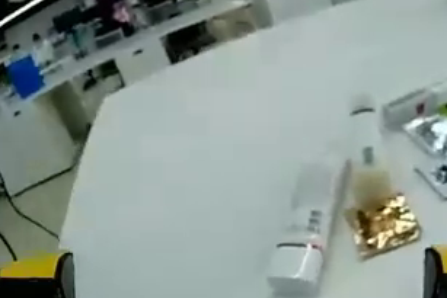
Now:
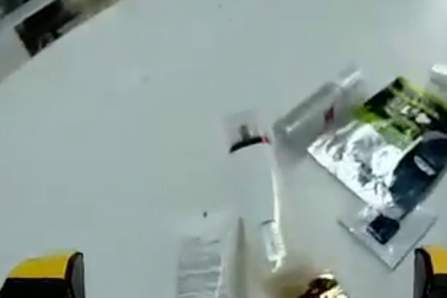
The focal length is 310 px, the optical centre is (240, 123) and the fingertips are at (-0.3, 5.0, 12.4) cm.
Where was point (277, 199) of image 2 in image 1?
[376, 144]
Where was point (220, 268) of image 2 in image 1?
[329, 180]
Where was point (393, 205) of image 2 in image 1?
out of view
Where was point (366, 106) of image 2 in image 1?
out of view
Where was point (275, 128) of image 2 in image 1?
[382, 107]
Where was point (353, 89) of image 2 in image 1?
[441, 95]
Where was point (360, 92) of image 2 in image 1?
[446, 97]
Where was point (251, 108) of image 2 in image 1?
[368, 93]
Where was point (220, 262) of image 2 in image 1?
[330, 177]
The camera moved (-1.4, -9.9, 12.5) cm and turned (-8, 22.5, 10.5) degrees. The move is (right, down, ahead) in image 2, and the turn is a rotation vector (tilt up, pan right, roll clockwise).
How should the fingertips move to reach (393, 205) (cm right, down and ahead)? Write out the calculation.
Match in image 1: out of view, so can't triangulate
Estimated depth ≈ 22.3 cm
Right of the camera ≈ 12.4 cm
Down from the camera ≈ 6.7 cm
Offset = (right, down, depth) - fingertips = (12.4, 6.7, 22.3) - (-0.3, 5.0, 12.4) = (12.7, 1.7, 9.9) cm
Would the fingertips close on that exact spot? no
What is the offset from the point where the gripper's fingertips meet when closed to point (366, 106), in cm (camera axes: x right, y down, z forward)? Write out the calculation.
Match in image 1: out of view, so can't triangulate
Estimated depth ≈ 30.5 cm
Right of the camera ≈ 13.1 cm
Down from the camera ≈ -1.7 cm
Offset = (right, down, depth) - fingertips = (13.1, -1.7, 30.5) - (-0.3, 5.0, 12.4) = (13.4, -6.7, 18.1) cm
Would the fingertips close on that exact spot? no
